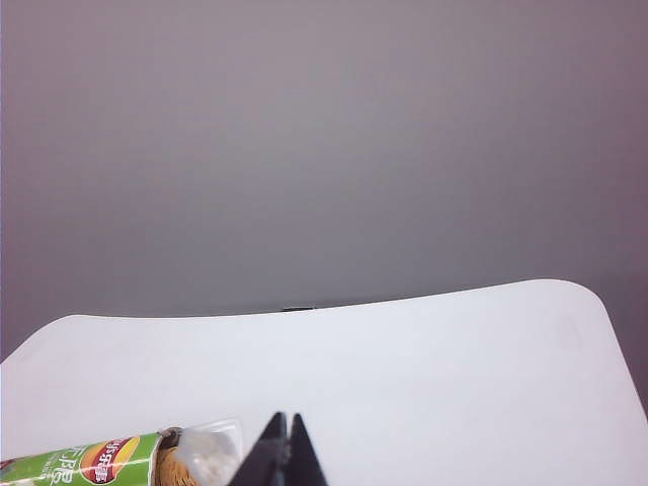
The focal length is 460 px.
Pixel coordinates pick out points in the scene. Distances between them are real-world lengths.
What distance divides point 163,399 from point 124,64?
1.930 ft

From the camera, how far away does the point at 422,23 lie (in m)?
0.65

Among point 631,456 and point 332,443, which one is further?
point 332,443

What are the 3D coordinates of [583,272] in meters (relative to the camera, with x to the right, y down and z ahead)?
(0.437, 0.054, 0.796)

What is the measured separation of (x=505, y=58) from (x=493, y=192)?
0.21 metres

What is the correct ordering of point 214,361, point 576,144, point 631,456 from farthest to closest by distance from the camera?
point 576,144 > point 214,361 > point 631,456

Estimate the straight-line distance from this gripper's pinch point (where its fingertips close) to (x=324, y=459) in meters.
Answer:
0.30

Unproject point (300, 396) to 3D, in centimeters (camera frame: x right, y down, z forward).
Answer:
(-2.8, 14.4, 43.0)

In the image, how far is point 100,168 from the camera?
932 mm

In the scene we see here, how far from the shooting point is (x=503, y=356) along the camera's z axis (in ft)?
1.34

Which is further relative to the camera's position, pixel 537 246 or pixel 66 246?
pixel 66 246

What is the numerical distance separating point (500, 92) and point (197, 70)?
1.576 feet

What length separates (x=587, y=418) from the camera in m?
0.34

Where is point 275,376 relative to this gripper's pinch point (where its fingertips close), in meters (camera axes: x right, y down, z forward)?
(-0.045, 0.098, 0.365)

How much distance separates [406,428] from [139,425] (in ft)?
0.86

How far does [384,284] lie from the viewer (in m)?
0.94

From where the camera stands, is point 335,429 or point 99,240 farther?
point 99,240

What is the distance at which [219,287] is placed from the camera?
105.7 centimetres

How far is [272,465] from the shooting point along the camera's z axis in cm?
8.1

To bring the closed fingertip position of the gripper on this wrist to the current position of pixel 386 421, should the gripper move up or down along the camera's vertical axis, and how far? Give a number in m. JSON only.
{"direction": "down", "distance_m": 0.111}

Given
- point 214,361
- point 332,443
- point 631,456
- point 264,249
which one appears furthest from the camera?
point 264,249

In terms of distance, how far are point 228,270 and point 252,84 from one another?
427 millimetres

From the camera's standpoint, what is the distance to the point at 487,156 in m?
0.73

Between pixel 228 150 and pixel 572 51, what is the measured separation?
56.3cm

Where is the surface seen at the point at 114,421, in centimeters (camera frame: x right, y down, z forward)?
(-21.7, 18.2, 46.7)

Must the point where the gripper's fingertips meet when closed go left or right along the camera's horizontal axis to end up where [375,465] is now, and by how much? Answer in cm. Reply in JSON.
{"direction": "right", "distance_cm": 4.3}

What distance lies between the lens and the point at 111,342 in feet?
1.95
